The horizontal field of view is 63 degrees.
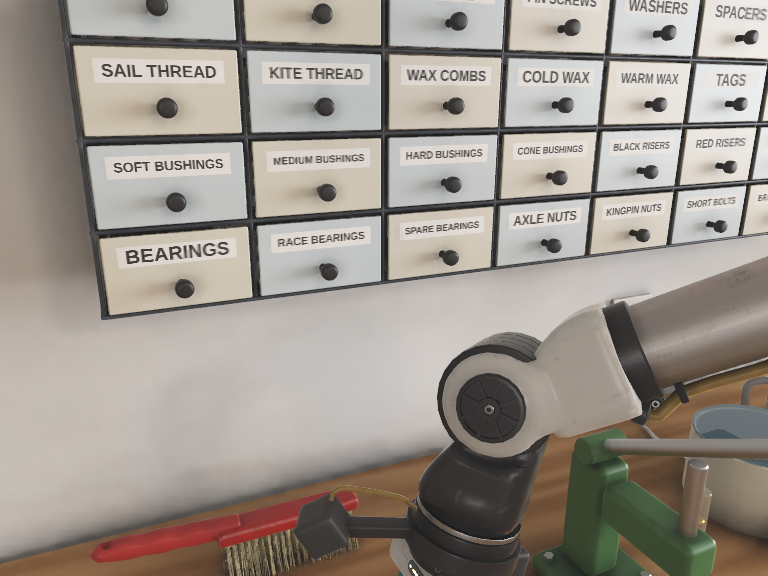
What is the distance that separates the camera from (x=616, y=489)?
0.614m

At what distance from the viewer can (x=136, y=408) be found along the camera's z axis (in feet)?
2.418

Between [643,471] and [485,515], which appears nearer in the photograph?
[485,515]

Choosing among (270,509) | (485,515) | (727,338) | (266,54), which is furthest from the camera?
(270,509)

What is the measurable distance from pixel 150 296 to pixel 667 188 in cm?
61.4

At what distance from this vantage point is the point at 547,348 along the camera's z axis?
0.319 m

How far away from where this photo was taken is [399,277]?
2.117ft

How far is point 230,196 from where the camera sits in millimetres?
552

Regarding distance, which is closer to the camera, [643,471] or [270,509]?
[270,509]

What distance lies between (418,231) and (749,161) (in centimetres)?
48.6

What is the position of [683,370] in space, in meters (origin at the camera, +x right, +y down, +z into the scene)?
(0.146, 0.040, 0.304)

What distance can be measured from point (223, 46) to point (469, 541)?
42.5cm

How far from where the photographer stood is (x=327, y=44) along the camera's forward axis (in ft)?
2.009

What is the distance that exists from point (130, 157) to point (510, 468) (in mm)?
385

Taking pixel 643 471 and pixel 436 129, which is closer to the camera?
pixel 436 129

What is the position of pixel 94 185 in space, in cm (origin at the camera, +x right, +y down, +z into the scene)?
(-23.4, -8.3, 50.5)

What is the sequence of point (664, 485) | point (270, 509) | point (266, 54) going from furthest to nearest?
point (664, 485) > point (270, 509) > point (266, 54)

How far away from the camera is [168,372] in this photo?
741mm

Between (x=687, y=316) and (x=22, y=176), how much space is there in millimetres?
616

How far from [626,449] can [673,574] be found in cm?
11.1

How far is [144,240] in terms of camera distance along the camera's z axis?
0.532 m

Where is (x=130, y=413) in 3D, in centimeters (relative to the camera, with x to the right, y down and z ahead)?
(-29.8, 14.8, 73.6)

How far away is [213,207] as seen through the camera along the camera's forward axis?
1.800 feet
